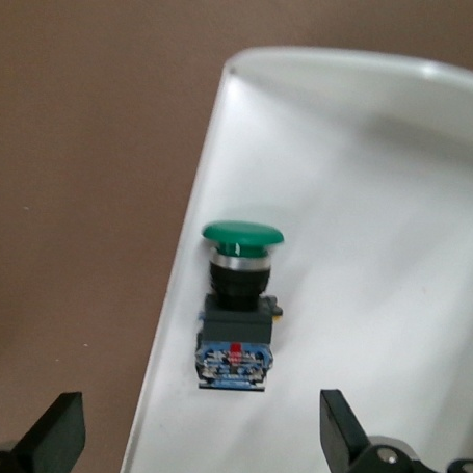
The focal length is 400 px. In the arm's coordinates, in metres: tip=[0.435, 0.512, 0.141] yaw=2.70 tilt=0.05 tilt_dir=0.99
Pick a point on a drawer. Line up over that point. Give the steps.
Drawer: pixel (392, 313)
Going straight down, the gripper lands at: (206, 354)
Offset right in the picture ~ 0.104 m
Offset up in the picture ~ 0.012 m
Picture right, in the arm's axes = (cos(yaw), sin(yaw)) = (cos(2.70), sin(2.70)) = (-0.904, 0.427)
Picture up, in the arm's axes = (-sin(yaw), cos(yaw)) = (-0.427, -0.904)
Move = offset right * picture right + offset up * picture up = 0.104 * (-0.904, 0.427) + 0.012 * (-0.427, -0.904) = (-0.099, 0.034) m
New position = tip + move = (0.435, 0.512) + (-0.099, 0.034) = (0.336, 0.546) m
Length of the move = sqrt((-0.099)**2 + 0.034**2) = 0.105 m
Lined up before the move (within 0.02 m)? 0.105 >= 0.02, so no
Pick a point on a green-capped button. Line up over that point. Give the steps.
Green-capped button: pixel (236, 313)
Going straight down, the gripper lands at: (206, 354)
Offset right in the picture ~ 0.015 m
Offset up in the picture ~ 0.022 m
Picture right, in the arm's axes = (cos(yaw), sin(yaw)) = (cos(2.70), sin(2.70)) = (-0.904, 0.427)
Picture up, in the arm's axes = (-sin(yaw), cos(yaw)) = (-0.427, -0.904)
Move = offset right * picture right + offset up * picture up = 0.015 * (-0.904, 0.427) + 0.022 * (-0.427, -0.904) = (-0.023, -0.013) m
New position = tip + move = (0.435, 0.512) + (-0.023, -0.013) = (0.412, 0.499) m
Length of the move = sqrt((-0.023)**2 + (-0.013)**2) = 0.026 m
Lined up before the move (within 0.02 m)? 0.026 >= 0.02, so no
